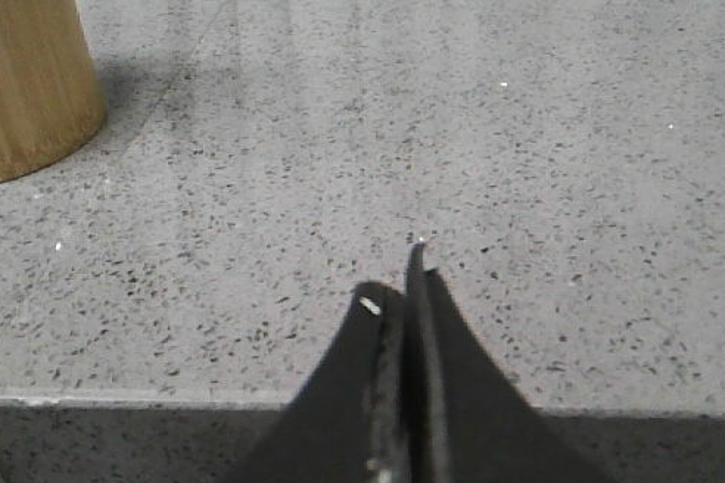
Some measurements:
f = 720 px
the bamboo cylinder near (11, 93) distance from lens: 254 millimeters
end effector lateral offset to the bamboo cylinder near (11, 93): left: 135 millimeters
